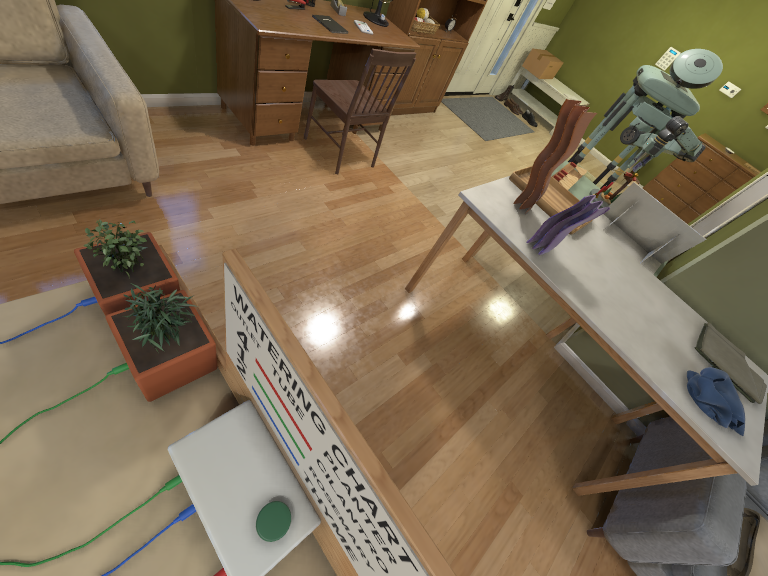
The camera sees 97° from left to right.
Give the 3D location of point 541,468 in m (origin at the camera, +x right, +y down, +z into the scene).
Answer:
(0.822, 0.942, 1.772)

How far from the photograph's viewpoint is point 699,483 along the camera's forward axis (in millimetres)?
1356

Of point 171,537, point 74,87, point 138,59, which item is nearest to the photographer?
point 171,537

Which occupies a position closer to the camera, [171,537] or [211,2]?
[171,537]

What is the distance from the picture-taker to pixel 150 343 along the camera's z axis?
58.5 cm

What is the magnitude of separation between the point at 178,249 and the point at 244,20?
1.359 meters

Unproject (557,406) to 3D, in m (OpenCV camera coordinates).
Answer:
(1.045, 0.714, 2.045)

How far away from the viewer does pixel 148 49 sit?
6.900 feet

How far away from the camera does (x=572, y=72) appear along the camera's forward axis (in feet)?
15.631

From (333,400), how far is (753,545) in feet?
6.504

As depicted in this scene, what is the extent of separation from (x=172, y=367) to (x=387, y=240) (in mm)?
1857

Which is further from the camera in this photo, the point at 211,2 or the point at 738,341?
the point at 211,2

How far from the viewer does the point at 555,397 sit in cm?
208.0

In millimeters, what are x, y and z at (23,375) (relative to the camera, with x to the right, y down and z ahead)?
(-685, 166, 645)

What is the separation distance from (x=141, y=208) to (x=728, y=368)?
2910mm

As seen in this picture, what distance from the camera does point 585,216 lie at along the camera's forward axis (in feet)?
4.447

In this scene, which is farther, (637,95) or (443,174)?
(443,174)

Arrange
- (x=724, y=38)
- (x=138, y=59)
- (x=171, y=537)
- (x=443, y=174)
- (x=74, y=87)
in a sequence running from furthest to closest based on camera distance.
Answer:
(x=724, y=38), (x=443, y=174), (x=138, y=59), (x=74, y=87), (x=171, y=537)

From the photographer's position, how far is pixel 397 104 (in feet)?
11.062

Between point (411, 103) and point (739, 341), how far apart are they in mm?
3184

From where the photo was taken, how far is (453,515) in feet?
4.907

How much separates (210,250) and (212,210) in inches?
12.17

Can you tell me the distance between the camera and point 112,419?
0.653 m
